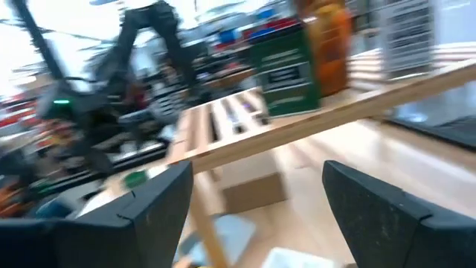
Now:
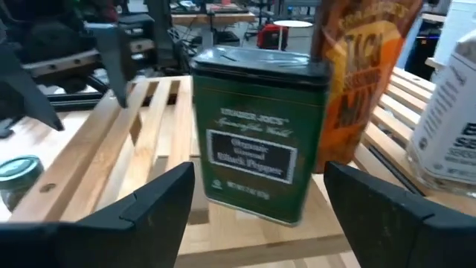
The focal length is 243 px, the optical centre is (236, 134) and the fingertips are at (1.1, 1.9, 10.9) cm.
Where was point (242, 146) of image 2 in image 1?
[279, 74]
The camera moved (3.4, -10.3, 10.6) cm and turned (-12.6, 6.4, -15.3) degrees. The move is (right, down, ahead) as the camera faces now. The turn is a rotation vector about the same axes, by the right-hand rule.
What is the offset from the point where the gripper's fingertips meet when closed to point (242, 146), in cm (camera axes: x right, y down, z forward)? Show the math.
Same point in image 1: (279, 74)
Lens distortion: small
Without the rotation = (279, 74) rotated by (12.6, -6.4, 15.3) degrees = (276, 26)
Shift in y = 26 − 146 = -120 px
Pixels from centre = 26 − 134 = -108 px
Depth = (focal length × move down − pixels from centre × move ahead) / shift = (243 × (-10.3) − (-108) × 10.6) / (-120) = (-2502.9 − (-1144.8)) / (-120) = -1358.1 / (-120) = 11.3 cm
Right of the camera = (x − centre x) × depth / focal length = (242 − 236) × 11.3 / 243 = 0.3 cm
Down from the camera = (y − centre y) × depth / focal length = (146 − 134) × 11.3 / 243 = 0.6 cm
From the fingertips = (right, down, depth) − fingertips = (0.3, 0.6, 11.3) − (1.1, 1.9, 10.9) = (-0.8, -1.3, 0.4) cm
Between the fingers? maybe
